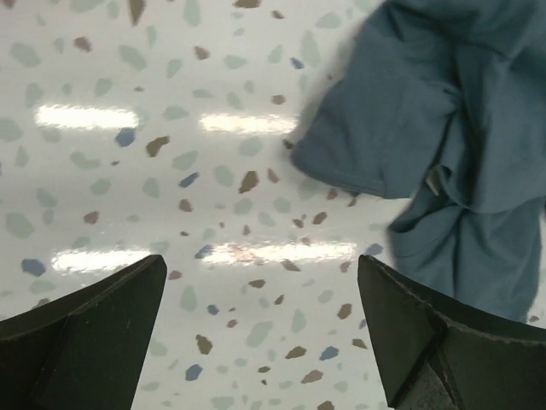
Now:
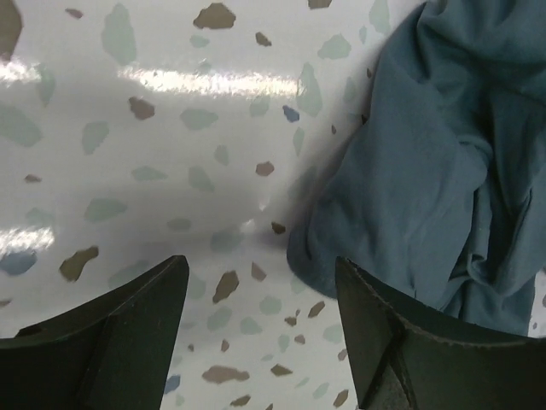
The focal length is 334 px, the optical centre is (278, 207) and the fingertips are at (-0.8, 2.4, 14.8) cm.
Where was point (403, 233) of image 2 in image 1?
[373, 135]
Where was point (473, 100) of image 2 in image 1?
[442, 57]
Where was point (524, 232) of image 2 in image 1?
[488, 152]
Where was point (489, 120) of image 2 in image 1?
[456, 71]
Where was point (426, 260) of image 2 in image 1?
[396, 161]
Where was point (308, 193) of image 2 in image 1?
[310, 119]
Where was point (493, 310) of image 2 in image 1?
[483, 240]
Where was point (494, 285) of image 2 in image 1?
[471, 206]
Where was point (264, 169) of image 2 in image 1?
[278, 100]
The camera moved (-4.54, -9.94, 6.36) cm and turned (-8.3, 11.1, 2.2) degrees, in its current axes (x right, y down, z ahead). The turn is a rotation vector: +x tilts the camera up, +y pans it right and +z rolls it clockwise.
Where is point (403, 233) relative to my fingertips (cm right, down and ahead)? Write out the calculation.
In image 1: (373, 135)
Lens distortion: small
Corrected for the turn = (373, 135) rotated by (8.3, -11.1, -2.2) degrees = (305, 83)
Shift in y = 83 - 233 = -150 px
Pixels from centre = 83 - 207 = -124 px
Depth = (focal length * move down - pixels from centre * move ahead) / shift = (334 * (-9.94) - (-124) * 6.36) / (-150) = (-3319.96 - (-788.64)) / (-150) = -2531.32 / (-150) = 16.9 cm
Right of the camera = (x - centre x) * depth / focal length = (403 - 278) * 16.9 / 334 = 6.3 cm
Down from the camera = (y - centre y) * depth / focal length = (233 - 207) * 16.9 / 334 = 1.3 cm
From the fingertips = (right, down, depth) - fingertips = (6.3, 1.3, 16.9) - (-0.8, 2.4, 14.8) = (7.1, -1.1, 2.1) cm
Between the fingers? no
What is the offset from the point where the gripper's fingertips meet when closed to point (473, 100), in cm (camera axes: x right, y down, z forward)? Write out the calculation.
In image 1: (442, 57)
Lens distortion: small
Corrected for the turn = (442, 57) rotated by (8.3, -11.1, -2.2) degrees = (370, 3)
Shift in x = 370 - 473 = -103 px
Pixels from centre = 370 - 278 = 92 px
Depth = (focal length * move right - pixels from centre * move ahead) / shift = (334 * (-4.54) - 92 * 6.36) / (-103) = (-1516.36 - 585.12) / (-103) = -2101.48 / (-103) = 20.4 cm
Right of the camera ~ 12.1 cm
Down from the camera ~ -6.6 cm
From the fingertips = (right, down, depth) - fingertips = (12.1, -6.6, 20.4) - (-0.8, 2.4, 14.8) = (12.9, -9.0, 5.6) cm
Between the fingers? no
